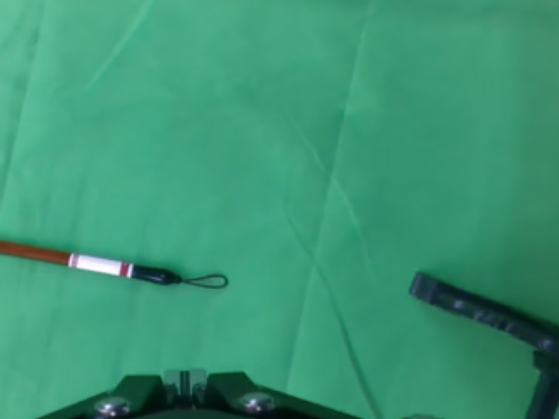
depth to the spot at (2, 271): 16.4 inches
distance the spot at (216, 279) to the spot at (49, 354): 4.1 inches
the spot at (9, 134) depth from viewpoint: 16.3 inches
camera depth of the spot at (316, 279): 17.1 inches
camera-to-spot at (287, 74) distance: 16.9 inches
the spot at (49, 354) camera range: 16.6 inches
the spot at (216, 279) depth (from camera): 16.9 inches
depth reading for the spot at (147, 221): 16.7 inches
